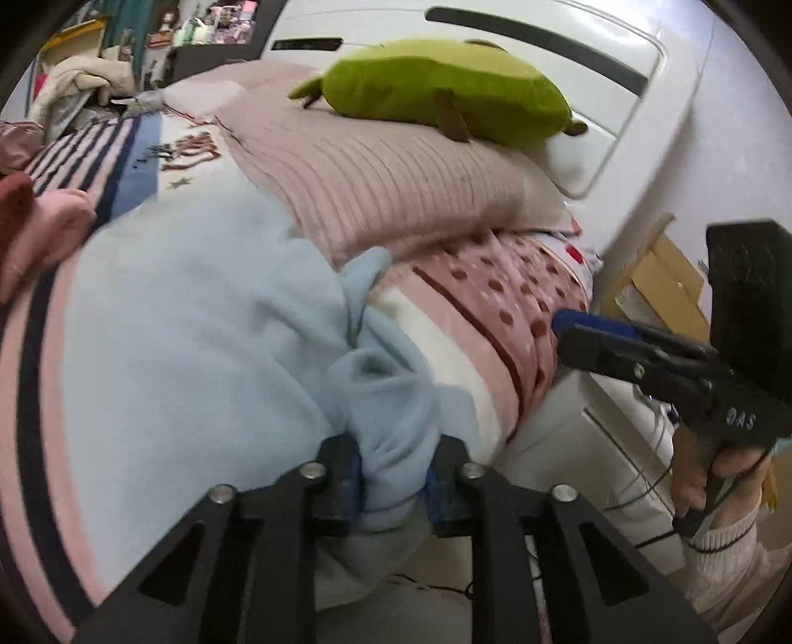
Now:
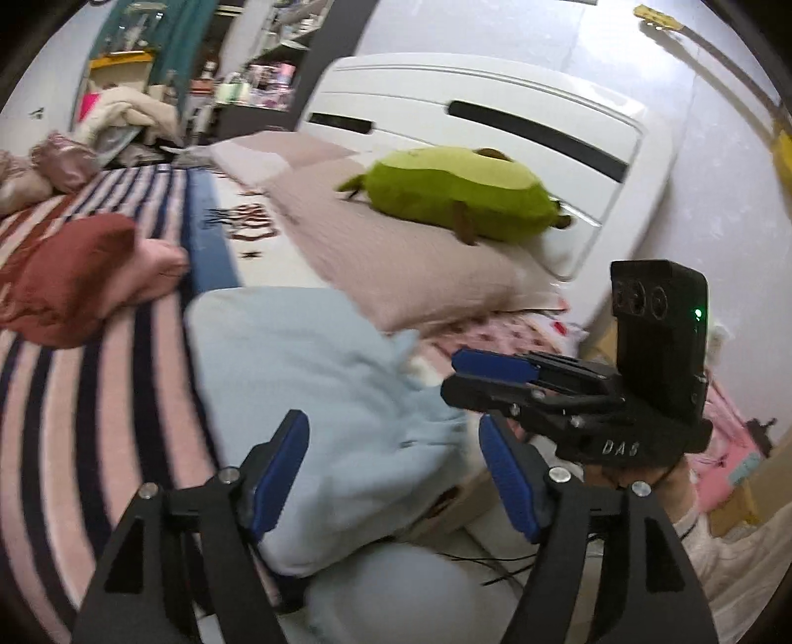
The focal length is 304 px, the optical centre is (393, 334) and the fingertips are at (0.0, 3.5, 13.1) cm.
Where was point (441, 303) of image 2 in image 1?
[425, 212]
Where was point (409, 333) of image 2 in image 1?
[377, 250]
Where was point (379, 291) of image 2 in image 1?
[333, 200]
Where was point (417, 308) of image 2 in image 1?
[388, 218]
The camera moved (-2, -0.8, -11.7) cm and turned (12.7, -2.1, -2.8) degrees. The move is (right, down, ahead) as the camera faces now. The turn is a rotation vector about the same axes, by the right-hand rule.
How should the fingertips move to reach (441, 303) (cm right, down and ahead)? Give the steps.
Same point in image 1: (425, 212)
Lens distortion: too large to triangulate
Depth by eye ≈ 37.7 cm
Right of the camera ≈ 6.1 cm
Down from the camera ≈ -3.9 cm
From the fingertips = (right, down, depth) - fingertips = (6.1, -3.9, 37.7) - (0.0, 3.5, 13.1) = (6.1, -7.4, 24.6) cm
Would closing now pinch that exact spot? no
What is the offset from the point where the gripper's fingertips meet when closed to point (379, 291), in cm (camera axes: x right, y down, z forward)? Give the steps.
Same point in image 1: (333, 200)
Lens distortion: too large to triangulate
Depth by eye ≈ 36.8 cm
Right of the camera = (x - centre x) · depth / focal length = (379 - 393) · 36.8 / 304 = -1.7 cm
Down from the camera = (y - centre y) · depth / focal length = (291 - 334) · 36.8 / 304 = -5.2 cm
From the fingertips = (right, down, depth) - fingertips = (-1.7, -5.2, 36.8) - (0.0, 3.5, 13.1) = (-1.7, -8.7, 23.7) cm
Would closing now pinch that exact spot? no
